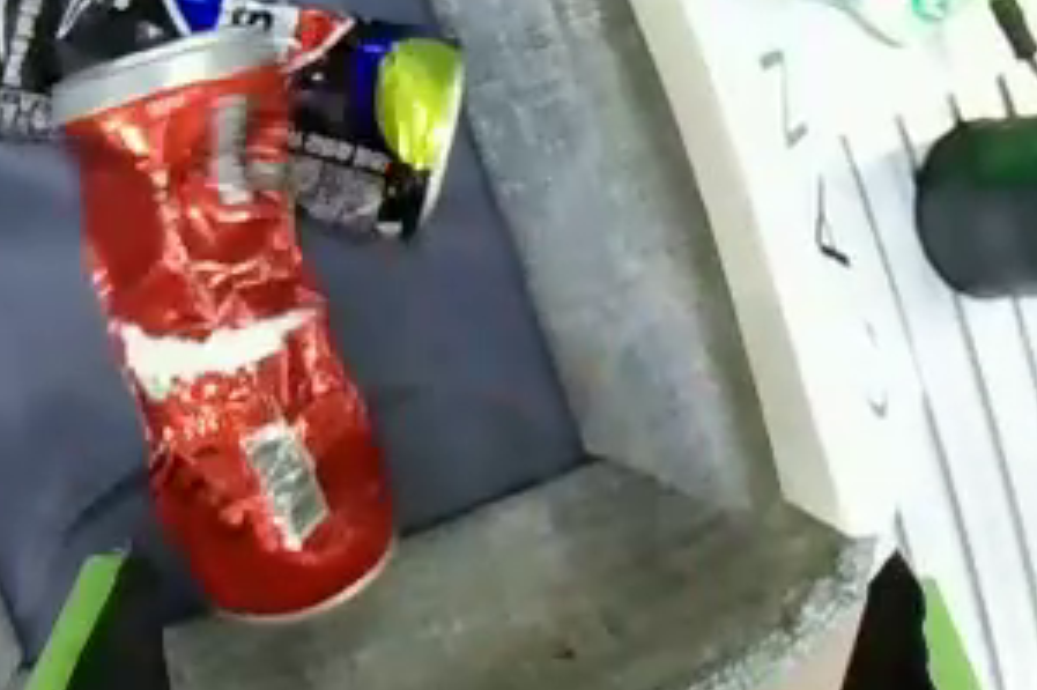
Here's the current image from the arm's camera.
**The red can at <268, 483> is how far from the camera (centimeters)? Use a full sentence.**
The red can at <268, 483> has a depth from the camera of 27.2 centimeters.

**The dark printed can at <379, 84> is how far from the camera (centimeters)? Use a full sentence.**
The dark printed can at <379, 84> has a depth from the camera of 28.5 centimeters.

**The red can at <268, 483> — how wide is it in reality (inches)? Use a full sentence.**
The red can at <268, 483> is roughly 1.8 inches across.

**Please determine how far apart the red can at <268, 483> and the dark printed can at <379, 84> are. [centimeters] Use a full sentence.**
The distance from the red can at <268, 483> to the dark printed can at <379, 84> is 9.3 centimeters.

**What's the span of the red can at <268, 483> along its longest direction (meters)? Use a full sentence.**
In real life, the red can at <268, 483> is about 0.129 meters long.

